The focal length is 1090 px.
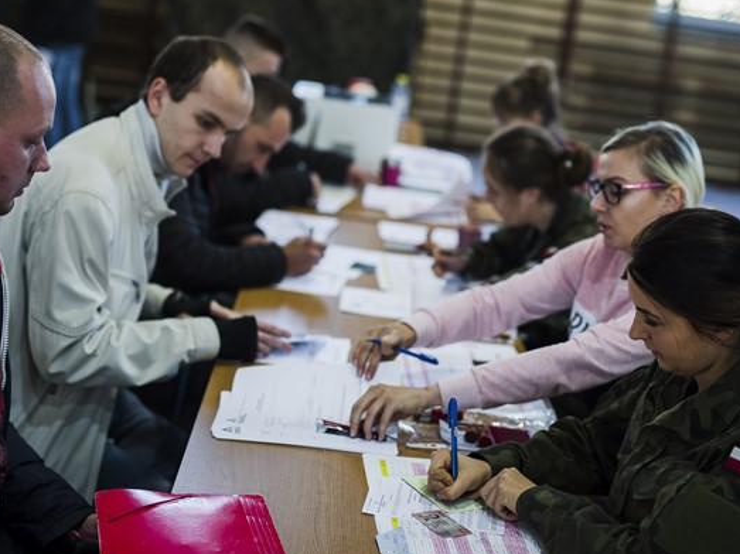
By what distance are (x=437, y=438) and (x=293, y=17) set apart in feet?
20.3

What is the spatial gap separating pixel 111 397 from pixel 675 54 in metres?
7.28

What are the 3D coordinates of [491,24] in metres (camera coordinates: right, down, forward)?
(1.00, -2.07, 8.90)

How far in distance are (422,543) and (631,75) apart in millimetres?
7775

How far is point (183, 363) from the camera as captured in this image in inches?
97.5

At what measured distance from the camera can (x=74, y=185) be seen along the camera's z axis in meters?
2.39

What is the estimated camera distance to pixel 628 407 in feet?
6.56

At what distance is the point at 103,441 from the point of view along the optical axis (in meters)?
2.55

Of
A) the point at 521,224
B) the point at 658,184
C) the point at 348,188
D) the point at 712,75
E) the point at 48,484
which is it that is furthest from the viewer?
the point at 712,75

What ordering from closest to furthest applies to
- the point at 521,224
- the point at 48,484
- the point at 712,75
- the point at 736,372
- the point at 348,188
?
the point at 736,372 < the point at 48,484 < the point at 521,224 < the point at 348,188 < the point at 712,75

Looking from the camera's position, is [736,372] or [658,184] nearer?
[736,372]

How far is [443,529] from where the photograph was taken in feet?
5.80

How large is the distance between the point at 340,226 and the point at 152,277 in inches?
37.2

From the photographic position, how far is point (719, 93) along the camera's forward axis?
8840mm

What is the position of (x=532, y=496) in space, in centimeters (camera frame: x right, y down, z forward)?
(26, 36, 177)

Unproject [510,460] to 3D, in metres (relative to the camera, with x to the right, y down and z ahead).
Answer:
(0.25, 0.33, 1.96)

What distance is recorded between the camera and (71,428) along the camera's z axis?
8.15 feet

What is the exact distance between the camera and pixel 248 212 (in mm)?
4265

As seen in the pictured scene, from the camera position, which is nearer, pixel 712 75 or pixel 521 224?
pixel 521 224

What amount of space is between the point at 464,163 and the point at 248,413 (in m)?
3.53

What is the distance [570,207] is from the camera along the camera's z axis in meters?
3.47

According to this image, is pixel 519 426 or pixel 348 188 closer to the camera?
pixel 519 426

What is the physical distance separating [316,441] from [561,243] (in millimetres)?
1599
